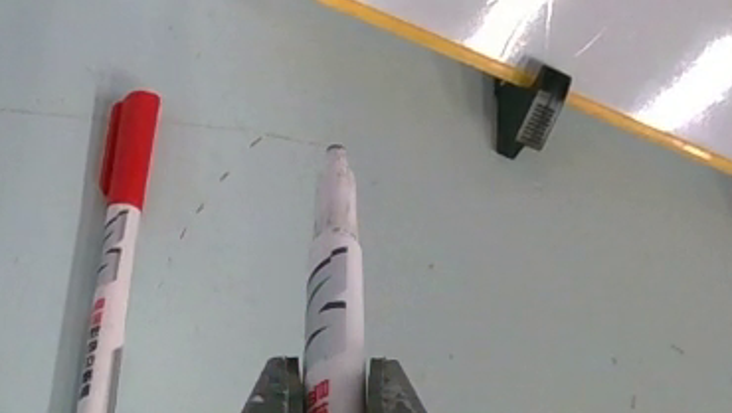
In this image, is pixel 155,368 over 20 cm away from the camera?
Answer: Yep
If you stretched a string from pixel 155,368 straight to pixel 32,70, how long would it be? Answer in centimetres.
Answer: 10.5 cm
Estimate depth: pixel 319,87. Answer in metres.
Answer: 0.324 m
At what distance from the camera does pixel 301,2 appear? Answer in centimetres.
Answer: 33.7 cm
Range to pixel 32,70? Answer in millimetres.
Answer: 275 mm
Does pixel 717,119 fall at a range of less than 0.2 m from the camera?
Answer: Nope
